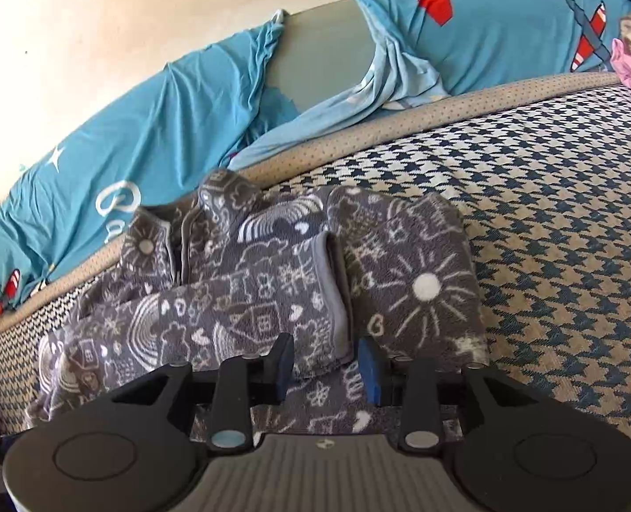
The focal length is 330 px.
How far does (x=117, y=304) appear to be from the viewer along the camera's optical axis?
28.5cm

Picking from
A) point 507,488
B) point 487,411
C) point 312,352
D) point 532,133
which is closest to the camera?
point 507,488

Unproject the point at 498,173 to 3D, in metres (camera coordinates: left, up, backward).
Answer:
(-0.161, 0.074, -0.254)

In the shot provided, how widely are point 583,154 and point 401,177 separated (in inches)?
7.71

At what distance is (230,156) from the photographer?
0.360m

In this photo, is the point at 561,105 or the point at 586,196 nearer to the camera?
the point at 586,196

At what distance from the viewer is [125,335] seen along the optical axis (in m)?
0.240

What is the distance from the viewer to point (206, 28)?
0.348 metres

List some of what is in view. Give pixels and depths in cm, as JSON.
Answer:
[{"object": "bed cover", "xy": [565, 224], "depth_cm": 19.9}]

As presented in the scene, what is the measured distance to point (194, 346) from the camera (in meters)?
0.224

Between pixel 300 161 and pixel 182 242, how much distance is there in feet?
0.490

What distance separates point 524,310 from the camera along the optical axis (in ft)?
0.573

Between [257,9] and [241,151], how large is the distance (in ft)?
0.691

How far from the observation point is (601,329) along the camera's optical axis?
5.65 inches

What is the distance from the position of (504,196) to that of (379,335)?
0.531ft

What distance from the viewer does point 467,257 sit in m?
0.173

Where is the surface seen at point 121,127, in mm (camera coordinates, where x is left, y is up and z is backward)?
(241, 161, -334)

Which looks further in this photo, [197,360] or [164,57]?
[164,57]
